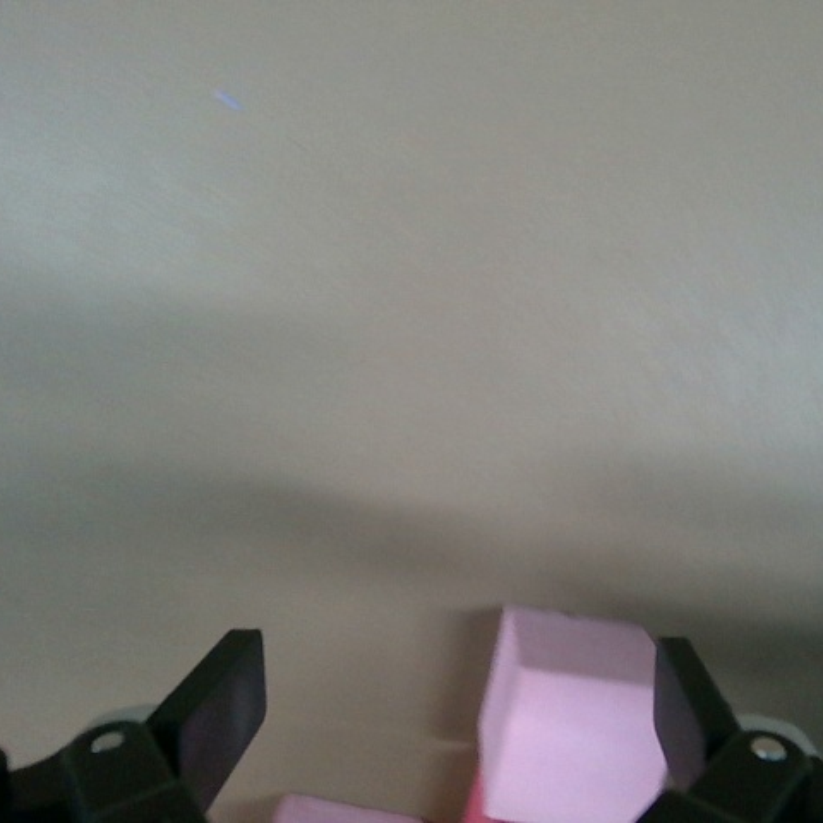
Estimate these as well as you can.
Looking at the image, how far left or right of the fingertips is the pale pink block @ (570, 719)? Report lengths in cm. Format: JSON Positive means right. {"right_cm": 3.4}
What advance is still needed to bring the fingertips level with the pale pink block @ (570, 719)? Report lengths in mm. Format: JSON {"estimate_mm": 63}
